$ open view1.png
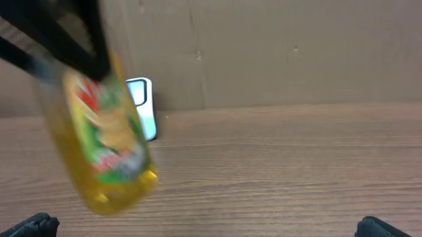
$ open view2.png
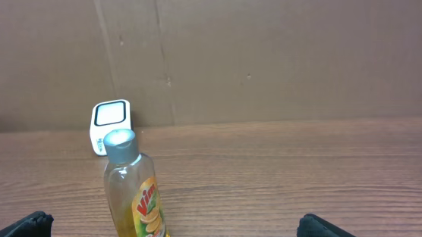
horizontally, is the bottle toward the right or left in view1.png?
left
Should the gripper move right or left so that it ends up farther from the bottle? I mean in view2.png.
right
